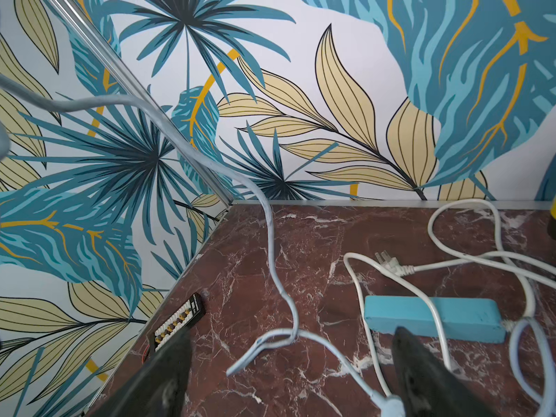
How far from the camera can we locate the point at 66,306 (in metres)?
0.61

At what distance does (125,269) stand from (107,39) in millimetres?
575

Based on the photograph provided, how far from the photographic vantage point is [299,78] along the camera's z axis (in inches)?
17.42

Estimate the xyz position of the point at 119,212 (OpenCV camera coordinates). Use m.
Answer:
(-0.444, 0.010, 0.680)

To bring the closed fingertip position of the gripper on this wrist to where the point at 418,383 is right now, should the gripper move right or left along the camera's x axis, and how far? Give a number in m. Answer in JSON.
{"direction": "right", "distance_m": 0.041}

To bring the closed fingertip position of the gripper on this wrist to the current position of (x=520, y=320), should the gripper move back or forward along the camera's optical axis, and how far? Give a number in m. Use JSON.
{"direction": "forward", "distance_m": 0.155}

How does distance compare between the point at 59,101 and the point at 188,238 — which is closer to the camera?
the point at 59,101

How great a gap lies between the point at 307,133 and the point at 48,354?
77.9 centimetres

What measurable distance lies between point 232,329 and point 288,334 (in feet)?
0.46

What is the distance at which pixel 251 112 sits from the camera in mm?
559

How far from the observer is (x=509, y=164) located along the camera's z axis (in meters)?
0.36

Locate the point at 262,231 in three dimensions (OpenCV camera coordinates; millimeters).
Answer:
(-44, 62, 674)

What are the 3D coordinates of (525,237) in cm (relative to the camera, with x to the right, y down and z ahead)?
(37.7, 4.1, 33.6)

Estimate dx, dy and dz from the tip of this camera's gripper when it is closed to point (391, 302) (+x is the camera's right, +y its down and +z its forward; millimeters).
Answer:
(158, 77, 233)

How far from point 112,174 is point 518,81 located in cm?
86.1

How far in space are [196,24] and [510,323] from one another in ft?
2.21

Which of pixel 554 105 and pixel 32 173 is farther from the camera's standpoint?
pixel 32 173

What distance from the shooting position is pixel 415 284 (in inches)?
14.79

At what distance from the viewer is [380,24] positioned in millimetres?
325

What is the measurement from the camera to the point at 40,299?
1.880 ft

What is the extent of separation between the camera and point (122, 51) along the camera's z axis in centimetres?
62.3

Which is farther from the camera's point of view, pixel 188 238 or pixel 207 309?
pixel 188 238

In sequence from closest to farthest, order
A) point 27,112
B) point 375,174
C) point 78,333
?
point 375,174 → point 27,112 → point 78,333

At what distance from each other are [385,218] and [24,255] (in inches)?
31.51

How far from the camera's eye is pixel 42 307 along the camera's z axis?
576mm

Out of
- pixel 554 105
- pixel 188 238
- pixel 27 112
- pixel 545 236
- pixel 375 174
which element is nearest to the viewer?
pixel 554 105

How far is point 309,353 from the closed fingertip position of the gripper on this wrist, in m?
0.35
